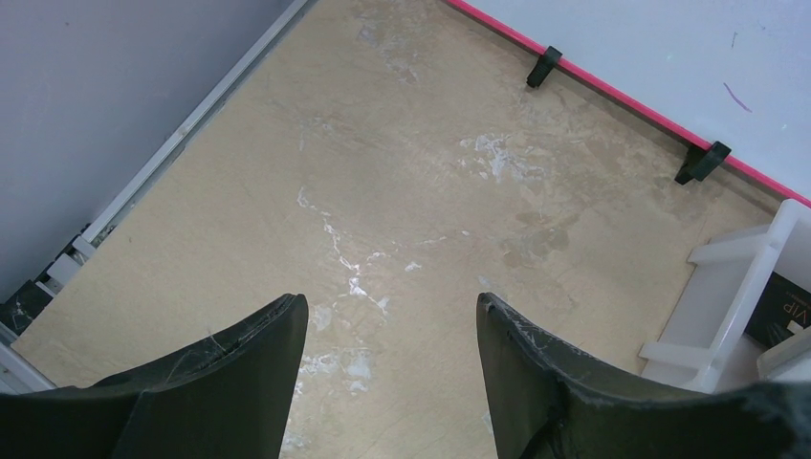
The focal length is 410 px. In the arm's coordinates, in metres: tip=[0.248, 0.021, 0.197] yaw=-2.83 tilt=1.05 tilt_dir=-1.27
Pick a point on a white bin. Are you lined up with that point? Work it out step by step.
White bin: pixel (702, 356)
Spot straight below the gripper: (397, 314)
Gap right in the image ≈ 0.195 m
Gap up in the image ≈ -0.027 m
Image right, in the arm's axes = (cos(yaw), sin(yaw)) = (cos(-2.83), sin(-2.83)) = (-0.952, -0.307)
Image up, in the arm's axes = (-sin(yaw), cos(yaw)) = (0.307, -0.952)
Move = gap right * image right + gap up * image up = 0.195 * (-0.952, -0.307) + (-0.027) * (0.307, -0.952) = (-0.194, -0.034) m
Goal = tip + move = (0.248, 0.021) + (-0.194, -0.034) = (0.054, -0.013) m
Distance to move = sqrt((-0.194)^2 + (-0.034)^2) = 0.197 m
Lined up (within 0.02 m)? 0.197 >= 0.02, so no
